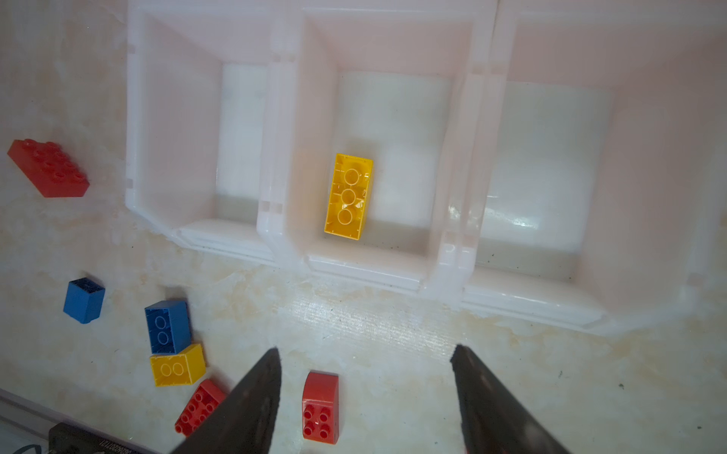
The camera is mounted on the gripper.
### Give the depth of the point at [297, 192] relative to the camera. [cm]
17.7 cm

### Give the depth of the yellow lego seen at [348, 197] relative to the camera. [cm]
21.5 cm

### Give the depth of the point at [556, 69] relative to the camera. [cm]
17.7 cm

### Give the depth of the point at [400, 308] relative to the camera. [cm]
24.1 cm

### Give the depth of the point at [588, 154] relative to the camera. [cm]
19.9 cm

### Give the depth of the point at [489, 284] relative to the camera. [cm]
18.5 cm

